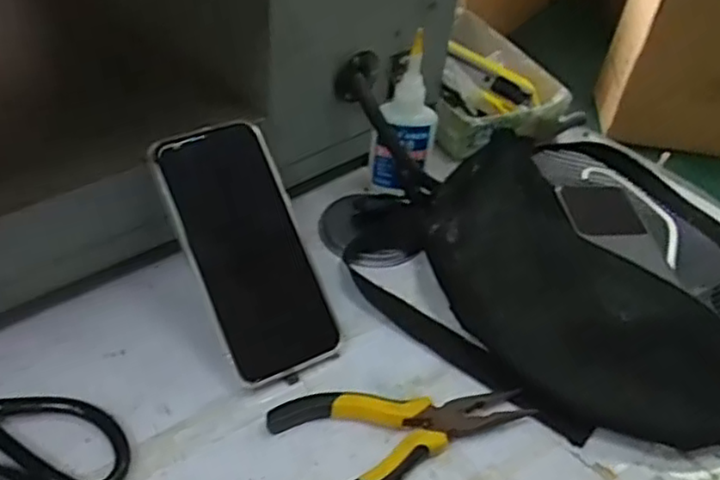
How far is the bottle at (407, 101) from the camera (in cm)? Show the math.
Edges: (423, 29), (377, 191)
Physical size across the line of sight: about 12.7 cm
Apparent size = sqrt((423 - 377)^2 + (191 - 29)^2) = 168 px
Focal length: about 680 px
Depth = focal length * physical size / apparent size = 680 * 12.7 / 168 = 51.4 cm
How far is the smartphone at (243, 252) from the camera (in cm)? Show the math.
Edges: (198, 128), (295, 373)
Physical size across the line of sight: about 16.9 cm
Apparent size = sqrt((295 - 198)^2 + (373 - 128)^2) = 264 px
Depth = focal length * physical size / apparent size = 680 * 16.9 / 264 = 43.5 cm
